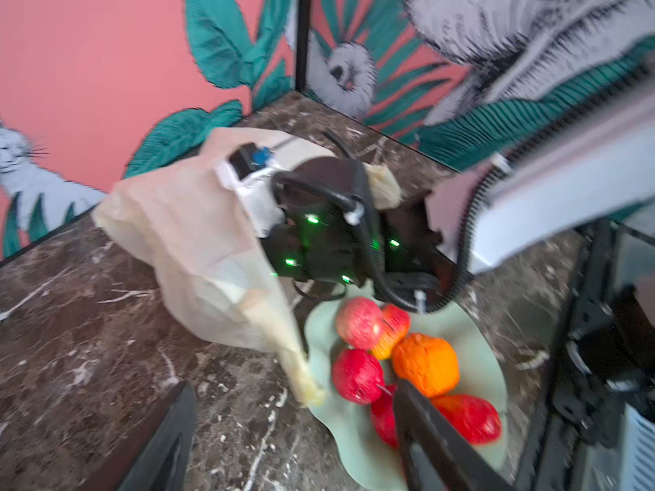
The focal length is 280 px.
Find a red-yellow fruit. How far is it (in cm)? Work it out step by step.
Location: (357, 323)
Edges: (341, 308), (380, 337)
Apparent size = sqrt((380 - 341)^2 + (337 - 308)^2) = 49 px
True size ≈ 5.5 cm
Depth = focal length * true size / apparent size = 280 * 5.5 / 49 = 31.4 cm
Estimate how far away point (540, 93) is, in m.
0.488
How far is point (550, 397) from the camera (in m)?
0.349
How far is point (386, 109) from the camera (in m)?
0.697
